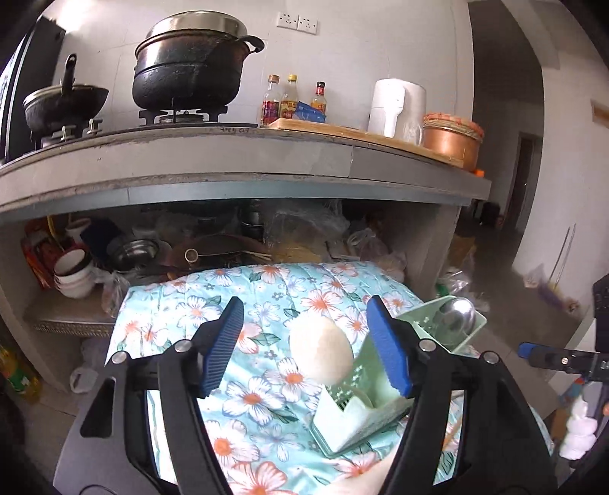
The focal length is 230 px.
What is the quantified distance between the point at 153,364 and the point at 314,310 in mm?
326

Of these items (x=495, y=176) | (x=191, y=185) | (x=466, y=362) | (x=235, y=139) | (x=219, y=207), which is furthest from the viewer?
(x=495, y=176)

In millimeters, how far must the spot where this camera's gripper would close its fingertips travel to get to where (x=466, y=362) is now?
91

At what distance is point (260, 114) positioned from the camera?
788 millimetres

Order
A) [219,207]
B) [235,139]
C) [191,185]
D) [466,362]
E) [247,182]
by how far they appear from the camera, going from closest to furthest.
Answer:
[466,362], [235,139], [191,185], [247,182], [219,207]

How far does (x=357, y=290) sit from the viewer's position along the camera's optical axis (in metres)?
0.427

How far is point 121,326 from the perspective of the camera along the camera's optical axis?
0.933 ft

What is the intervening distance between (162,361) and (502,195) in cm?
520.2

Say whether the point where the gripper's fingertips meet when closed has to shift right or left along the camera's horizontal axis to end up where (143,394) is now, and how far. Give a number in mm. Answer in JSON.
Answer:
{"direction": "left", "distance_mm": 57}

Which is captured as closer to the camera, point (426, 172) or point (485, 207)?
point (426, 172)

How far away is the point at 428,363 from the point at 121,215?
1063 millimetres

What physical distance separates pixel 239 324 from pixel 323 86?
0.965 metres

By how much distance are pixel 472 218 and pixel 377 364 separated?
480.1 centimetres

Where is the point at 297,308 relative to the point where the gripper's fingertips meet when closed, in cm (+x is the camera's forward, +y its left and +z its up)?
(24.4, 1.5, -7.4)

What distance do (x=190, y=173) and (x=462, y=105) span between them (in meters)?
1.724

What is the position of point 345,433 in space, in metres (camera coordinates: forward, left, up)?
(0.142, -0.032, -0.156)

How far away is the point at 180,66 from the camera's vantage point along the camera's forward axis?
310mm

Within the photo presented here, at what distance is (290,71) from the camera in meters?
0.757

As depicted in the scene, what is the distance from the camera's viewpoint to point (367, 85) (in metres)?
0.885

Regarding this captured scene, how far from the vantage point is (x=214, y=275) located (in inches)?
15.76

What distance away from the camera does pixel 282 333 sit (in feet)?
1.074

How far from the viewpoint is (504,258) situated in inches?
84.61

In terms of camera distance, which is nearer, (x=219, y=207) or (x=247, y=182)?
(x=247, y=182)

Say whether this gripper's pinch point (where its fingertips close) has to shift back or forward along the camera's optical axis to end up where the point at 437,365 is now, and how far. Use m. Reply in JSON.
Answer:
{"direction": "back", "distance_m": 0.067}

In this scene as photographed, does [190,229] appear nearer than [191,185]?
No

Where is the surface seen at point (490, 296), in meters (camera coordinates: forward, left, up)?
(1.383, -1.456, -0.431)

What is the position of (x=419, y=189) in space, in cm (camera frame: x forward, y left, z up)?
(47.4, -25.6, 11.9)
